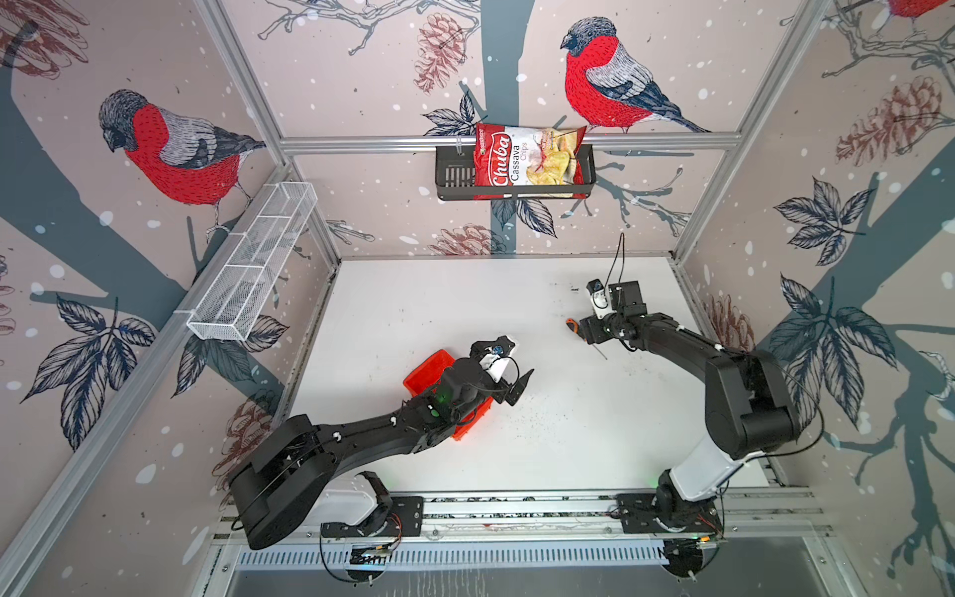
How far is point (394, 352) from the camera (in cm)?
100.2
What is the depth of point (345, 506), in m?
0.562
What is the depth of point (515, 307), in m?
1.091
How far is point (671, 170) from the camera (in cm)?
103.7
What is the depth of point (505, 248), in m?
1.258
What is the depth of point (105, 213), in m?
0.548
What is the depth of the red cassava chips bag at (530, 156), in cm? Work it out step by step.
Edges: (529, 186), (531, 127)
Actual span ~ 13.5 cm
Apparent span = sqrt((531 - 529)**2 + (186 - 127)**2) = 59 px
Focal length ~ 360 px
Distance = focal length * actual span / apparent span = 360 * 13.5 / 59 = 82.4 cm
